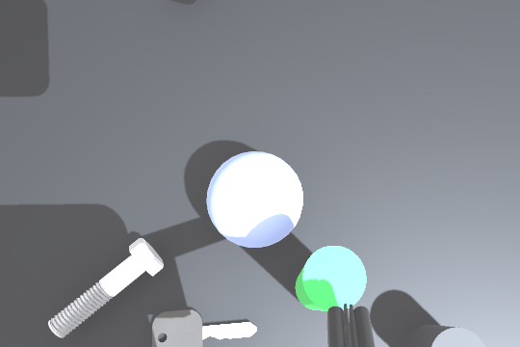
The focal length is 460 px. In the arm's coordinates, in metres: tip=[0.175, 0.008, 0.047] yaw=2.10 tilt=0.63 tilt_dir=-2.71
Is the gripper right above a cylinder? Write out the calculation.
Cylinder: pixel (331, 279)
Spot straight below the gripper: (321, 313)
Offset right in the picture ≈ -0.002 m
Offset up in the picture ≈ 0.012 m
Picture right, in the arm's axes = (cos(yaw), sin(yaw)) = (cos(2.10), sin(2.10)) = (-0.505, 0.863)
Picture up, in the arm's axes = (-sin(yaw), cos(yaw)) = (-0.863, -0.505)
Move = offset right · picture right + offset up · picture up = -0.002 · (-0.505, 0.863) + 0.012 · (-0.863, -0.505) = (-0.009, -0.008) m
Target = tip + move = (0.175, 0.008) + (-0.009, -0.008) = (0.166, 0.000) m
Length of the move = √((-0.009)² + (-0.008)²) = 0.012 m
Lined up (within 0.02 m)? 0.012 < 0.02, so yes
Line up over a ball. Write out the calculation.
Ball: pixel (254, 200)
Spot straight below the gripper: (321, 313)
Offset right in the picture ≈ -0.031 m
Offset up in the picture ≈ 0.044 m
Picture right, in the arm's axes = (cos(yaw), sin(yaw)) = (cos(2.10), sin(2.10)) = (-0.505, 0.863)
Picture up, in the arm's axes = (-sin(yaw), cos(yaw)) = (-0.863, -0.505)
Move = offset right · picture right + offset up · picture up = -0.031 · (-0.505, 0.863) + 0.044 · (-0.863, -0.505) = (-0.022, -0.049) m
Target = tip + move = (0.175, 0.008) + (-0.022, -0.049) = (0.153, -0.041) m
Length of the move = √((-0.022)² + (-0.049)²) = 0.054 m
Lined up to begin with (within 0.02 m)? 0.054 ≥ 0.02, so no
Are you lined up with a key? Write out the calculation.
Key: pixel (194, 330)
Spot straight below the gripper: (321, 313)
Offset right in the picture ≈ -0.058 m
Offset up in the picture ≈ -0.008 m
Picture right, in the arm's axes = (cos(yaw), sin(yaw)) = (cos(2.10), sin(2.10)) = (-0.505, 0.863)
Picture up, in the arm's axes = (-sin(yaw), cos(yaw)) = (-0.863, -0.505)
Move = offset right · picture right + offset up · picture up = -0.058 · (-0.505, 0.863) + (-0.008) · (-0.863, -0.505) = (0.036, -0.046) m
Target = tip + move = (0.175, 0.008) + (0.036, -0.046) = (0.211, -0.038) m
Length of the move = √(0.036² + (-0.046)²) = 0.058 m
Lined up (within 0.02 m)? 0.058 ≥ 0.02, so no
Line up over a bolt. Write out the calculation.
Bolt: pixel (108, 287)
Spot straight below the gripper: (321, 313)
Offset right in the picture ≈ -0.094 m
Offset up in the picture ≈ 0.010 m
Picture right, in the arm's axes = (cos(yaw), sin(yaw)) = (cos(2.10), sin(2.10)) = (-0.505, 0.863)
Picture up, in the arm's axes = (-sin(yaw), cos(yaw)) = (-0.863, -0.505)
Move = offset right · picture right + offset up · picture up = -0.094 · (-0.505, 0.863) + 0.010 · (-0.863, -0.505) = (0.039, -0.086) m
Target = tip + move = (0.175, 0.008) + (0.039, -0.086) = (0.214, -0.078) m
Length of the move = √(0.039² + (-0.086)²) = 0.094 m
Lined up to begin with (within 0.02 m)? 0.094 ≥ 0.02, so no
